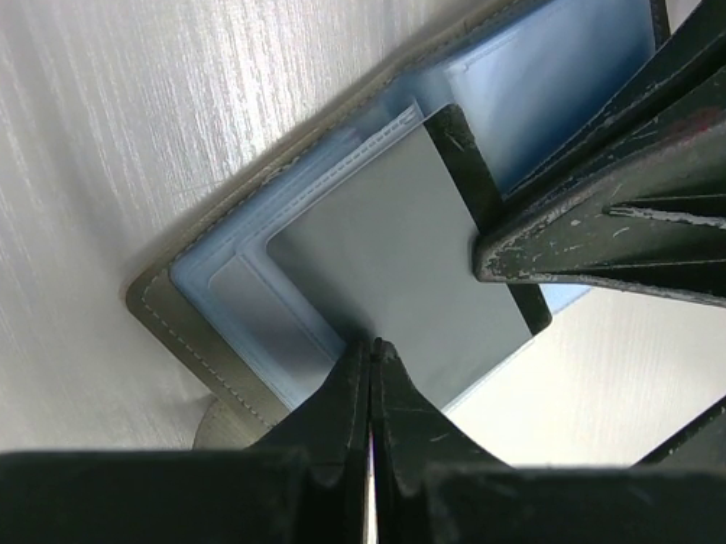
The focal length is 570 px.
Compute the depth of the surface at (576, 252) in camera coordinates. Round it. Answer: Looks like 15 centimetres.
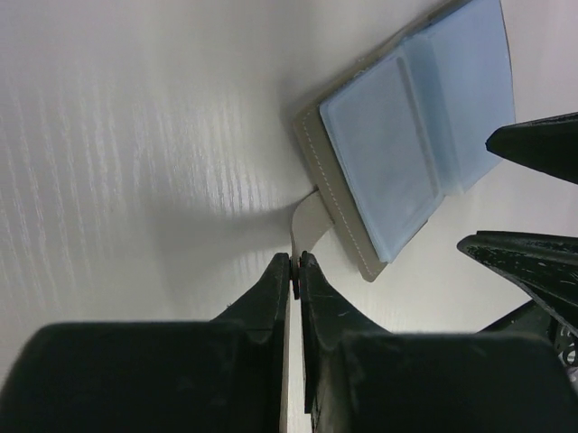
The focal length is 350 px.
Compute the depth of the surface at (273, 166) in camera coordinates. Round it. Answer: Looks like 16 centimetres.
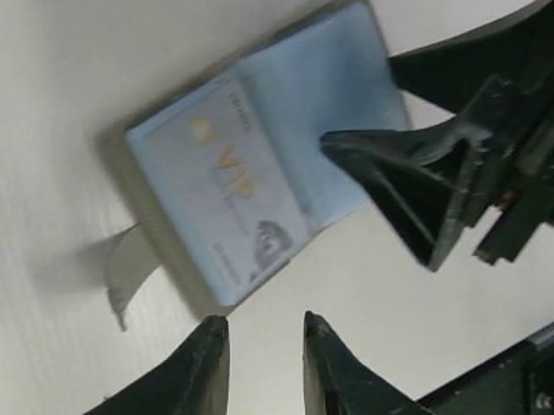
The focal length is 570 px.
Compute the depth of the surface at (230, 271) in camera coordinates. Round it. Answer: Looks like 27 centimetres.
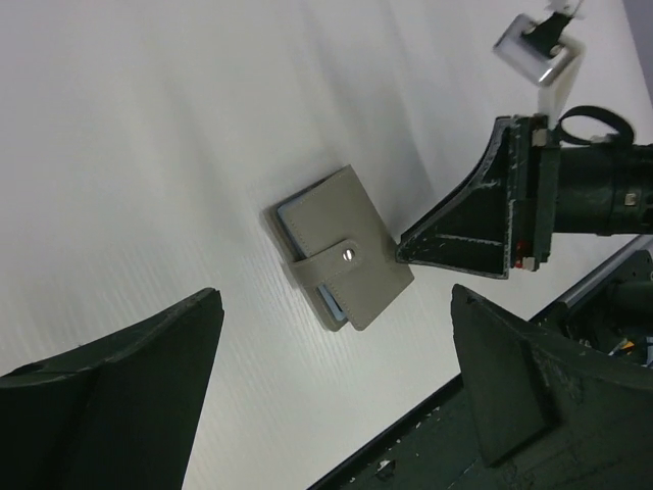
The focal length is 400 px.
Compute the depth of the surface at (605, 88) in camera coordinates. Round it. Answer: Looks like 51 centimetres.
